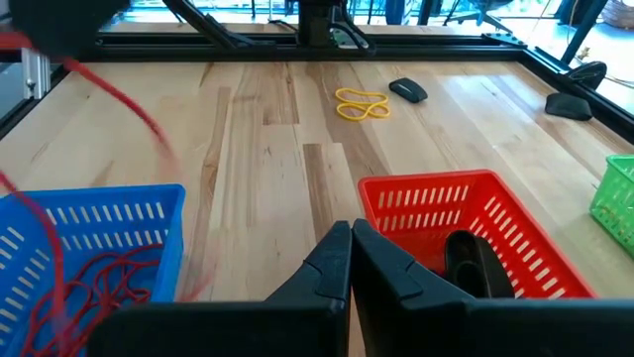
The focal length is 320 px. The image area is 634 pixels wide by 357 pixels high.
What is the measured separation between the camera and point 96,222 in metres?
0.225

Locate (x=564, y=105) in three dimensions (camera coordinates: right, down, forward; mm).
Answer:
(324, -98, 428)

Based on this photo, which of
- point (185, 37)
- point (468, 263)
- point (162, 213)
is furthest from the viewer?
point (185, 37)

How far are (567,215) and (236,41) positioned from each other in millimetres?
481

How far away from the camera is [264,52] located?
50.5 cm

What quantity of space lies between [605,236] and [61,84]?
2.104ft

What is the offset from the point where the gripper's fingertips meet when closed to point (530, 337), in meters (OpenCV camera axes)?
(0.012, -0.001, -0.074)

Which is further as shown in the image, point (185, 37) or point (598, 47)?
point (598, 47)

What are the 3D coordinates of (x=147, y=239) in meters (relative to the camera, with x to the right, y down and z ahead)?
(-0.132, 0.046, 0.239)

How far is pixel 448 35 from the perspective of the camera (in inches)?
23.60

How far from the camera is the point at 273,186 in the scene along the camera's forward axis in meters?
0.307

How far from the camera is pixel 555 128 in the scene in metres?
0.412

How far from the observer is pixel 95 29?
4.25 inches

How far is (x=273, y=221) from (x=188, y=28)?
1.486 ft

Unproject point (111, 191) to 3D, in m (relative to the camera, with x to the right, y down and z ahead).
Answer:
(-0.143, 0.009, 0.215)

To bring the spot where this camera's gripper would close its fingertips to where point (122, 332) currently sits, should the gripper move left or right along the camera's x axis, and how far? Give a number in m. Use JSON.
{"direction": "left", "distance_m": 0.032}

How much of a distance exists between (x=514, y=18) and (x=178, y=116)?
3974 mm

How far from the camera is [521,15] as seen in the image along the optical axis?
329.3 cm

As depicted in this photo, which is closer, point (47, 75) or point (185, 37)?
point (47, 75)

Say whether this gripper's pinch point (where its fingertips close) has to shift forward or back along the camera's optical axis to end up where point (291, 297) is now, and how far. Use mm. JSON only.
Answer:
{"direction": "back", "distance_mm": 51}

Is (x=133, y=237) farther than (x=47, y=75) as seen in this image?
No

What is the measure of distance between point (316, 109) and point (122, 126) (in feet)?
0.747

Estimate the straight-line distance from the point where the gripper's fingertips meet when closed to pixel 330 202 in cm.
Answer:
18.6

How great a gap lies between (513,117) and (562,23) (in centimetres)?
394.7

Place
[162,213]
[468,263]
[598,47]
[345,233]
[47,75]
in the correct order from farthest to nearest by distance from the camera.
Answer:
[598,47]
[47,75]
[162,213]
[468,263]
[345,233]

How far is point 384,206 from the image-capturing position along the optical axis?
251mm

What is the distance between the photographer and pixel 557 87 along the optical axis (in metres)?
0.496
